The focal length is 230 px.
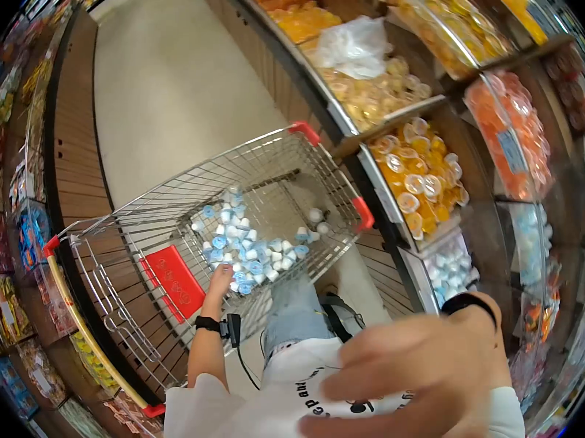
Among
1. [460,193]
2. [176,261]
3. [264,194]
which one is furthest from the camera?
[264,194]

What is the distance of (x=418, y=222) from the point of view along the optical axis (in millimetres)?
482

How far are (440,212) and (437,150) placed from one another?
0.182 meters

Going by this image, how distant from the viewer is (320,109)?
25.44 inches

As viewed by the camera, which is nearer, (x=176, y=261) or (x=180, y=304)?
(x=180, y=304)

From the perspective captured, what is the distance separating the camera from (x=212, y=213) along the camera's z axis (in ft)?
2.668

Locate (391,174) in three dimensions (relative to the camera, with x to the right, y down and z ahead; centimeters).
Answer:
(24.3, -11.0, 51.0)

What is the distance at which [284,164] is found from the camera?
0.818m

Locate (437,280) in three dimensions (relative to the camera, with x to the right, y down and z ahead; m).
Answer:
(0.429, 0.184, 0.549)

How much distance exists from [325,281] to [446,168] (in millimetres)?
845

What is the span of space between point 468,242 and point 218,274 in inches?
31.35

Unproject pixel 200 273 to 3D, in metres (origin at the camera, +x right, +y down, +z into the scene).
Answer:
(-0.329, 0.198, 0.746)

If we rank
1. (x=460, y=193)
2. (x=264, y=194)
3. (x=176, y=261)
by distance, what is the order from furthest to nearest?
(x=264, y=194) > (x=176, y=261) > (x=460, y=193)

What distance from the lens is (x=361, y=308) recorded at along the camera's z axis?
1276 mm

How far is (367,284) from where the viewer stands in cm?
123.9

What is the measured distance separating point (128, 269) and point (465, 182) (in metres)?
1.524

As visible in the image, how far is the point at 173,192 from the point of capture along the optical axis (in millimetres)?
555

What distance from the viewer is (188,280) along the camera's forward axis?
0.642 meters

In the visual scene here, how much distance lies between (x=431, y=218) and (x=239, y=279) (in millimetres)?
665

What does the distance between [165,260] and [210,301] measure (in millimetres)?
270

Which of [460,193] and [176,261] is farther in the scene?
[176,261]

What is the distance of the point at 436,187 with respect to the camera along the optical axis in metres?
0.473
